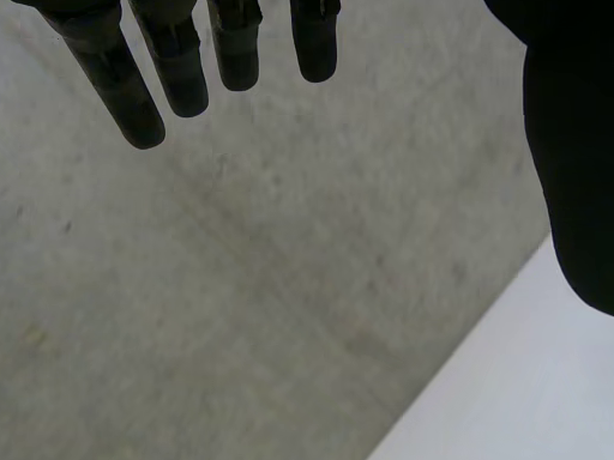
<question>What is the distance between pixel 425,388 and pixel 13,5, measured point to point, in cm? Leave out the unit.</question>
<answer>77.4</answer>
<question>Tell me the distance from the viewpoint to pixel 381,327. [cm] Leave out the unit.</question>
<answer>65.2</answer>
<question>Please estimate how far pixel 347,30 lies from pixel 59,227. [cm] Leave out the unit.</question>
<answer>51.2</answer>
<question>From this vantage point, how far off is pixel 13,176, in cm? Leave out the unit.</question>
<answer>61.8</answer>
<question>What's the depth to pixel 425,388, in cm? Leave out the unit.</question>
<answer>63.8</answer>
<question>How much distance separates the camera from pixel 347,30, in cm? Leave out the unit.</question>
<answer>75.7</answer>
